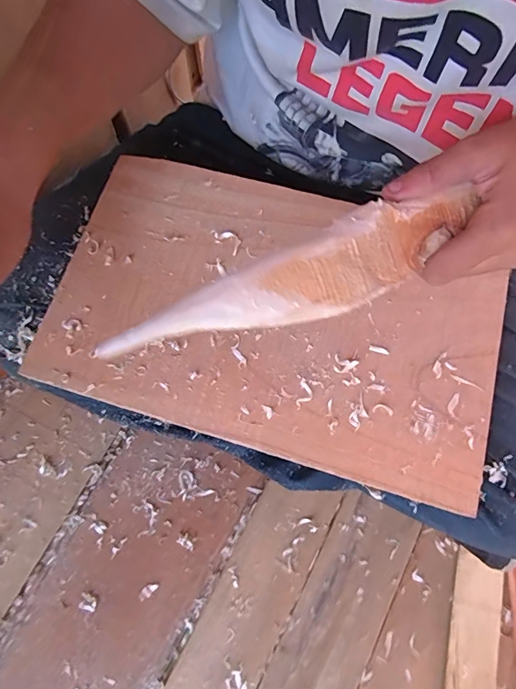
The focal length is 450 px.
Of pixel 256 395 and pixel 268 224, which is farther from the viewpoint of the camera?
pixel 268 224

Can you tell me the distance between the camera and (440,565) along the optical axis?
510mm

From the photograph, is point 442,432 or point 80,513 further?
point 80,513

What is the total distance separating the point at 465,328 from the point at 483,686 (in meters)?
0.394

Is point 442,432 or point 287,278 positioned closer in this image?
point 287,278

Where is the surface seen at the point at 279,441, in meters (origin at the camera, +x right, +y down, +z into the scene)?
(0.014, 0.065, 0.309)

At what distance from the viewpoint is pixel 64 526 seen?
0.513 metres

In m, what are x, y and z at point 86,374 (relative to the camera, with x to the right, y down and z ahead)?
(-0.125, 0.021, 0.326)

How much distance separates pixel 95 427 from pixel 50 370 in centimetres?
22.7

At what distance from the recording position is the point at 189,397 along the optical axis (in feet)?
1.050

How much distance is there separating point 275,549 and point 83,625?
0.219 metres

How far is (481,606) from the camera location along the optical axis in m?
0.488

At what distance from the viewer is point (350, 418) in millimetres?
310

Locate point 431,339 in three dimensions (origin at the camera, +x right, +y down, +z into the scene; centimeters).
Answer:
(12.6, -0.4, 32.5)

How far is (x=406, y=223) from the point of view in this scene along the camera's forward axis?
254mm

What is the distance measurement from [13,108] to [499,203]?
0.281 meters

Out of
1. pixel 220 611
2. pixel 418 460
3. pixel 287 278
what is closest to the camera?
pixel 287 278

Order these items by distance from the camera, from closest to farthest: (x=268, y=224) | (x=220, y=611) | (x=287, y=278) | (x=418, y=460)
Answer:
(x=287, y=278), (x=418, y=460), (x=268, y=224), (x=220, y=611)

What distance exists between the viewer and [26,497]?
513 mm

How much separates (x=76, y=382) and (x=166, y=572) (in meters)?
0.292

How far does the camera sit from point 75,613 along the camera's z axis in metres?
0.497

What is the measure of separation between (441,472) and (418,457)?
17 millimetres

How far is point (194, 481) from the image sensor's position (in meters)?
0.529
